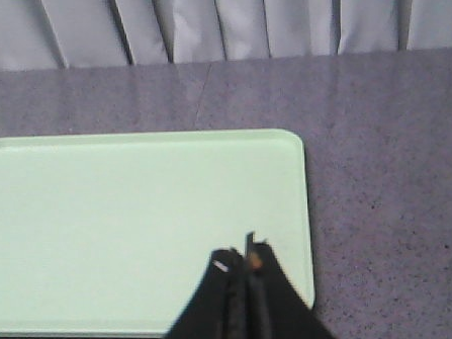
<question>The green tray at (60, 236), left of the hand or right of it?</question>
<answer>Left.</answer>
<question>What's the approach-axis offset to the green tray at (60, 236) from the fingertips? Roughly is fine. Say it as you would aloud.</question>
<answer>Twenty-nine centimetres.</answer>
